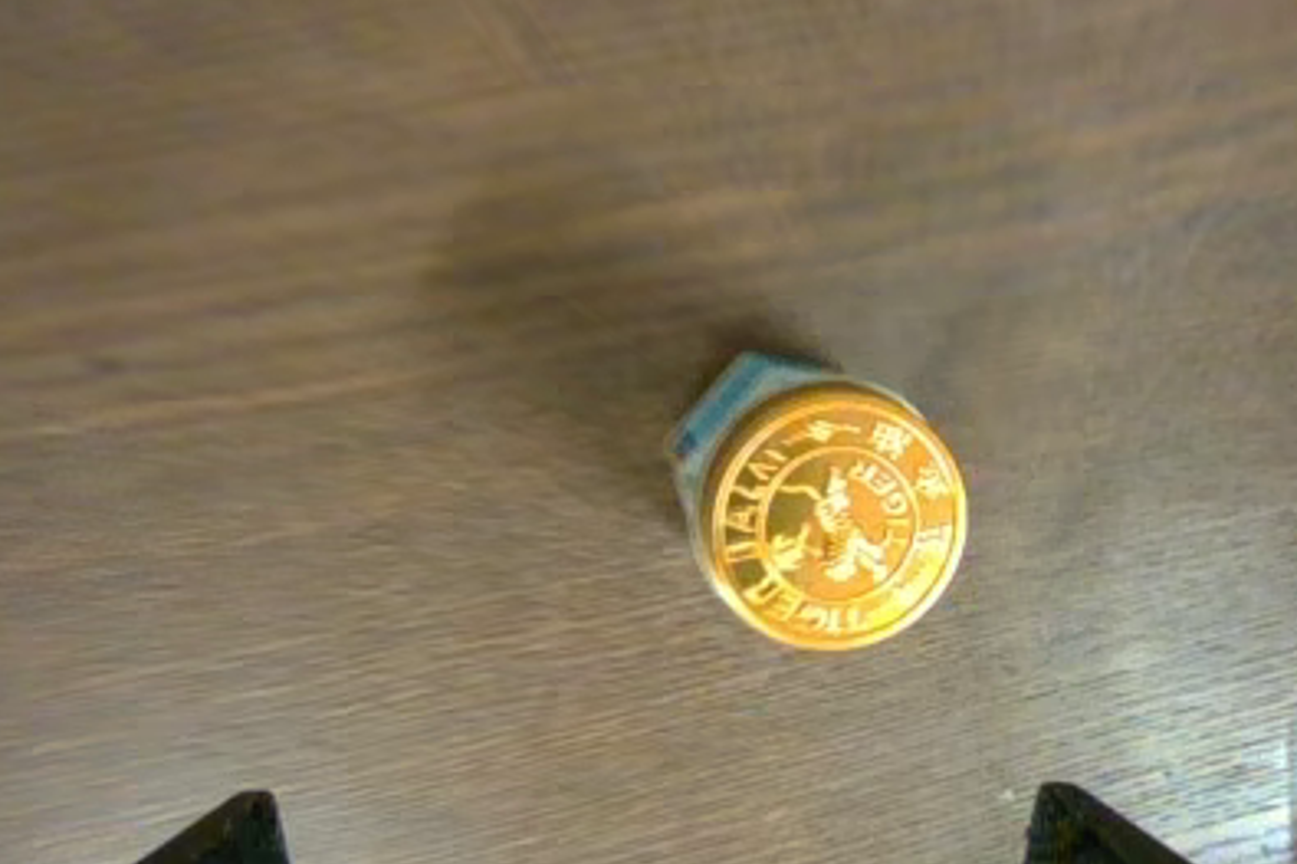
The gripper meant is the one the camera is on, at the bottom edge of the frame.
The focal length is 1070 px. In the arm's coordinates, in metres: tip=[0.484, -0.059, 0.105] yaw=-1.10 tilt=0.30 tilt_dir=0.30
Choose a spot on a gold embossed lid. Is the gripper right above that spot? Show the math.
Gold embossed lid: pixel (835, 504)
Where the gripper would land: (630, 545)
Error right in the image ~ 0.029 m
Error up in the image ~ 0.019 m
Image right, in the arm's axes = (cos(yaw), sin(yaw)) = (cos(-1.10), sin(-1.10)) = (0.454, -0.891)
Image up, in the arm's axes = (-sin(yaw), cos(yaw)) = (0.891, 0.454)
Move = error right * image right + error up * image up = 0.029 * (0.454, -0.891) + 0.019 * (0.891, 0.454) = (0.030, -0.017) m
Goal = tip + move = (0.484, -0.059) + (0.030, -0.017) = (0.514, -0.076) m
Length of the move = sqrt(0.030**2 + (-0.017)**2) = 0.034 m
Lined up (within 0.02 m)? 0.034 >= 0.02, so no
